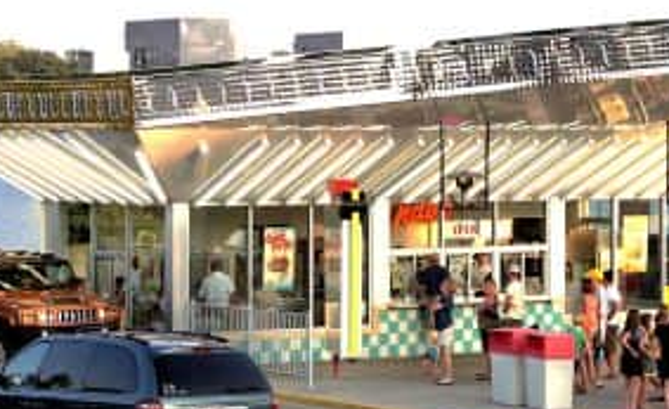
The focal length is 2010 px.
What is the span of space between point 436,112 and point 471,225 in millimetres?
5431

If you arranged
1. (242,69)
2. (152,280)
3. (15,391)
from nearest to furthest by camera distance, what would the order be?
1. (15,391)
2. (242,69)
3. (152,280)

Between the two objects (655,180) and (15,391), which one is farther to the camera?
(655,180)

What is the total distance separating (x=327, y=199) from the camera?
33709 millimetres

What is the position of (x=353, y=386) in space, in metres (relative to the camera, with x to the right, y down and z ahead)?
(0.28, 2.69, 30.05)

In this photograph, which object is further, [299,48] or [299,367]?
[299,48]

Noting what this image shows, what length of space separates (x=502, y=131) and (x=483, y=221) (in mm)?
2666

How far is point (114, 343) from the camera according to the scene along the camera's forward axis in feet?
67.7

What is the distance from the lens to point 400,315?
113 feet

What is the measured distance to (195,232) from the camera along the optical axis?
33061 millimetres

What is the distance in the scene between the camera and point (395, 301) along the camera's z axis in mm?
34546

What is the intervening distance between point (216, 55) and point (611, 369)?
1057 centimetres

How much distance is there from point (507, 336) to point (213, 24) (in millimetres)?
12456

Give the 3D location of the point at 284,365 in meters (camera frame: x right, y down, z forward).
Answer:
(-0.77, 2.52, 31.85)

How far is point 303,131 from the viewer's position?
103ft

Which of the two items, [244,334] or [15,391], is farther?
[244,334]

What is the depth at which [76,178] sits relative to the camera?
111 feet

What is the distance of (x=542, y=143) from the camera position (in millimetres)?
34601

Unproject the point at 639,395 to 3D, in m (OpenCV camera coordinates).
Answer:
(4.10, 2.58, 27.07)

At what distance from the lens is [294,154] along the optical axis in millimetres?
32042

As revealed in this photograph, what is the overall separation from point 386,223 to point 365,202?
5.22 feet

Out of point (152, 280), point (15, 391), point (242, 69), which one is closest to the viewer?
point (15, 391)

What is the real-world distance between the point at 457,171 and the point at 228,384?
1466 cm
